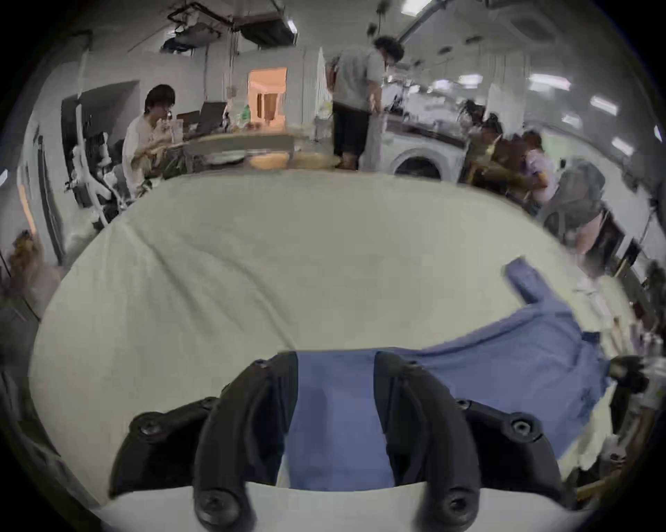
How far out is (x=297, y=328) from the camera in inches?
8.94

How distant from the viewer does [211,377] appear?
16.7 cm

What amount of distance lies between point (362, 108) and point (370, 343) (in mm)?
1773

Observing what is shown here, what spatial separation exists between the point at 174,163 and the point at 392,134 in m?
1.412

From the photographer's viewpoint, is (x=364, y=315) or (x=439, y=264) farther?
(x=439, y=264)

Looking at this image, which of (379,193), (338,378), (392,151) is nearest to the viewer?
(338,378)

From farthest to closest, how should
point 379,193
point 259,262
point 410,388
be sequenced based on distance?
point 379,193
point 259,262
point 410,388

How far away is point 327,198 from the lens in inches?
20.55

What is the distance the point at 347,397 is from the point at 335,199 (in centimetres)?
48.2

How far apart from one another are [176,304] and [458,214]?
2.497ft

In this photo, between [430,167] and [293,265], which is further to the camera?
[430,167]

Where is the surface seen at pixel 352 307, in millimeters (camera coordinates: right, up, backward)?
(26, -54, -258)

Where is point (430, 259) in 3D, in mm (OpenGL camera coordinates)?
(187, 13, -352)

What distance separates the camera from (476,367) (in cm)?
15.6

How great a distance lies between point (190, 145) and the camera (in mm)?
753

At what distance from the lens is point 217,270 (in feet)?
0.924

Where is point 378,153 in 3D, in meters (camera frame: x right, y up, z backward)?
(0.276, 0.685, -1.052)

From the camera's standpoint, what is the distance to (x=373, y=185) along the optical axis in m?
0.659

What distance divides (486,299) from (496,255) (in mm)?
208

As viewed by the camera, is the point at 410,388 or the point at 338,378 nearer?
the point at 410,388

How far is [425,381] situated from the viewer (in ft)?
0.218

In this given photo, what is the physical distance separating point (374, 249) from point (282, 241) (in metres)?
0.168

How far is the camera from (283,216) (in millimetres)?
422
